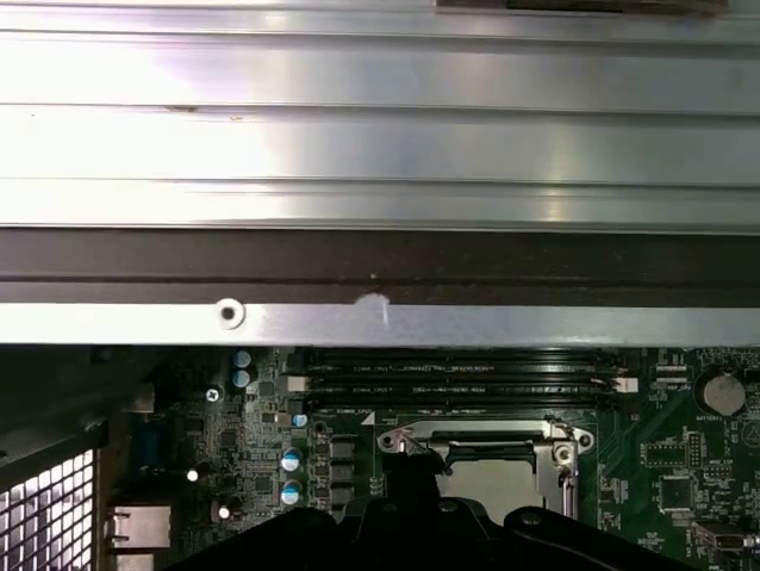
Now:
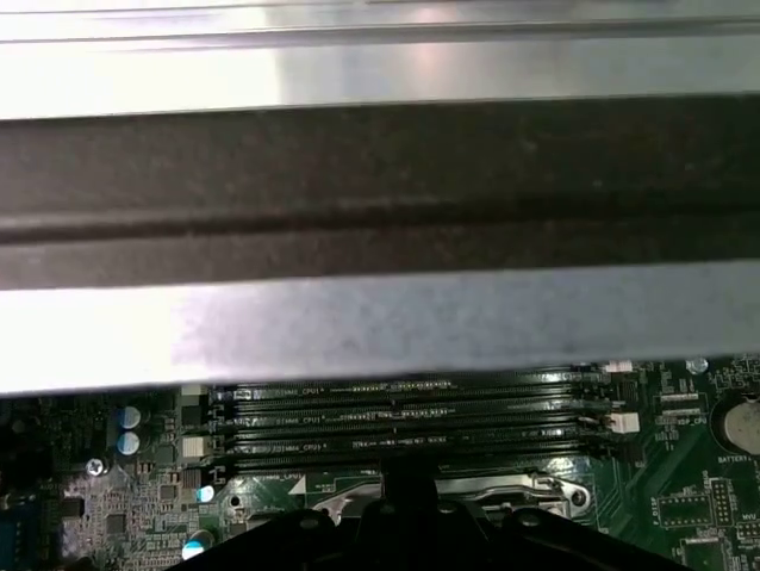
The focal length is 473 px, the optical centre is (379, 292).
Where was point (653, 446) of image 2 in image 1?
[646, 404]
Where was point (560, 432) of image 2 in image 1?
[575, 389]
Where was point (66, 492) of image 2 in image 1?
[189, 413]
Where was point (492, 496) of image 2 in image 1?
[518, 435]
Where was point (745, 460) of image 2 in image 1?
[717, 420]
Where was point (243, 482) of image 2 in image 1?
[327, 413]
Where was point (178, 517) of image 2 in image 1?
[275, 437]
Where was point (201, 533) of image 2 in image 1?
[293, 450]
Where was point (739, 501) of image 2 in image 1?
[708, 450]
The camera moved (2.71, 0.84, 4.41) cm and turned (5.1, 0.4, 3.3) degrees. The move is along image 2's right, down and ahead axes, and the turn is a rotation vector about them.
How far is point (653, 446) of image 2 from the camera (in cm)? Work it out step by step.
Match in image 1: (646, 404)
Lens distortion: small
Corrected for the turn = (646, 404) rotated by (-5.1, -0.4, -3.3) degrees = (655, 433)
Shift in y = 433 - 446 = -13 px
Pixels from centre = 433 - 292 = 141 px
Depth = (focal length * move down - pixels from centre * move ahead) / shift = (473 * 0.84 - 141 * 4.41) / (-13) = (397.32 - 621.81) / (-13) = -224.49 / (-13) = 17.3 cm
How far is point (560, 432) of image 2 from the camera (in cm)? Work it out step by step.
Match in image 1: (575, 389)
Lens distortion: small
Corrected for the turn = (575, 389) rotated by (-5.1, -0.4, -3.3) degrees = (582, 422)
Shift in x = 582 - 560 = 22 px
Pixels from centre = 582 - 379 = 203 px
Depth = (focal length * move right - pixels from centre * move ahead) / shift = (473 * 2.71 - 203 * 4.41) / 22 = (1281.83 - 895.23) / 22 = 386.6 / 22 = 17.6 cm
